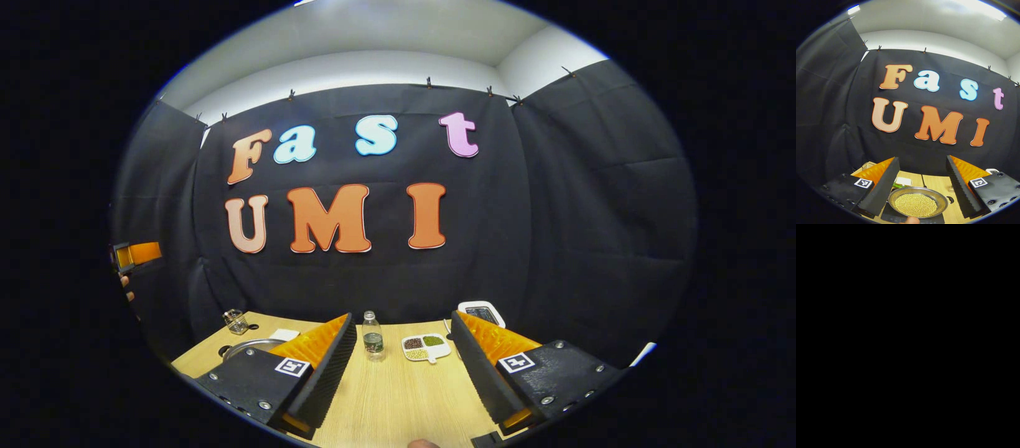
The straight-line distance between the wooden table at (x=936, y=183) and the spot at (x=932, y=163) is 27.0 centimeters.
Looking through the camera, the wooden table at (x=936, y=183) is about 65.3 centimeters away.
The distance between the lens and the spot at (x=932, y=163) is 89.1 centimeters.
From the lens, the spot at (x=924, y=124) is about 89.4 centimeters away.
